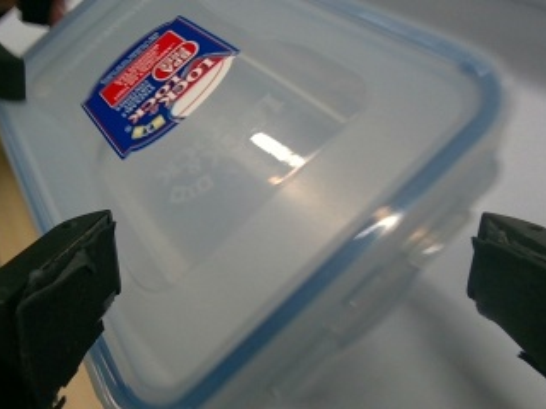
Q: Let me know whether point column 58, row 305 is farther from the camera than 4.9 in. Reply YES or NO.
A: NO
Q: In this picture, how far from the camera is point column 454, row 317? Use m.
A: 0.13 m
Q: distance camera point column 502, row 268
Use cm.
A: 8 cm
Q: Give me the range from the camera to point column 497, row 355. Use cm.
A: 12 cm
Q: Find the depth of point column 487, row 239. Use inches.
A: 3 in
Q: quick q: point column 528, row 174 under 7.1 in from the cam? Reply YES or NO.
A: YES
